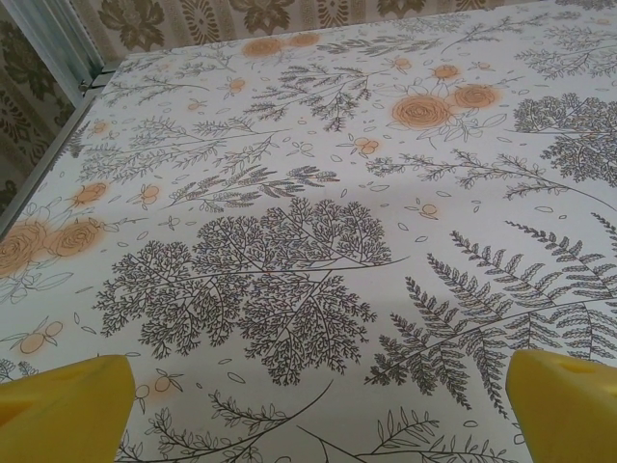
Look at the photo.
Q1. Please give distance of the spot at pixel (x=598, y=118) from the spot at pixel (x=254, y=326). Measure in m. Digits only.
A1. 0.249

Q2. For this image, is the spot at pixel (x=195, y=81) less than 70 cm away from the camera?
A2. Yes.

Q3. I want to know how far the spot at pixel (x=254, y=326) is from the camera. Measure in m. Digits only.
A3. 0.178

